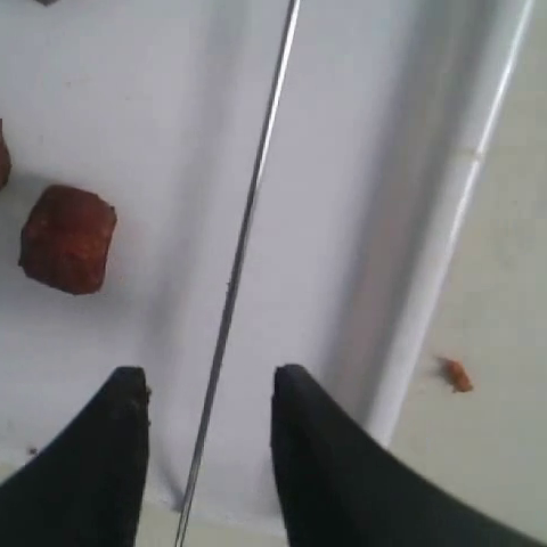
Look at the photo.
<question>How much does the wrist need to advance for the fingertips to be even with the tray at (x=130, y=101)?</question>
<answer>1.6 inches</answer>
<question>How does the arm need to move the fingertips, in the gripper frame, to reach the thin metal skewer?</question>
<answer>Right by 0.7 inches, then up by 3.0 inches, then forward by 1.3 inches</answer>
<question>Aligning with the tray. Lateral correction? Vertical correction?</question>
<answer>Left by 0.8 inches, then up by 2.4 inches</answer>
